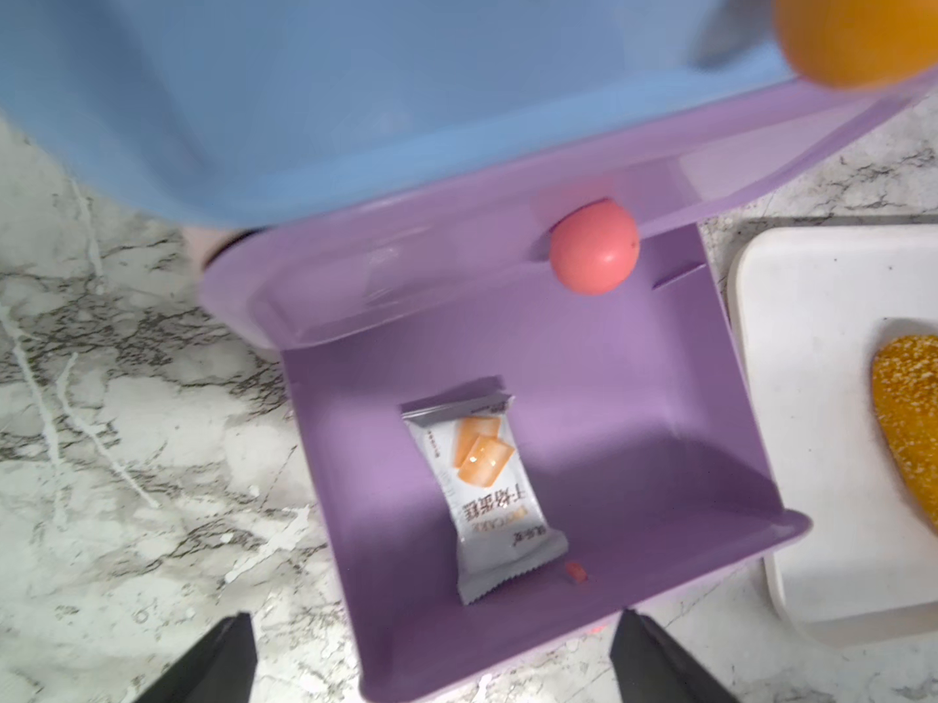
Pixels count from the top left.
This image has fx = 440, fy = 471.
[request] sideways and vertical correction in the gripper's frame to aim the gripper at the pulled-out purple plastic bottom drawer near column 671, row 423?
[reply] Right: 5.2 inches; down: 1.5 inches
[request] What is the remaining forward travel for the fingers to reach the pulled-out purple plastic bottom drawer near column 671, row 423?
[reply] 5.7 inches
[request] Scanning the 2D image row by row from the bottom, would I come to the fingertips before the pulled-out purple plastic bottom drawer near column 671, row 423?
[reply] Yes
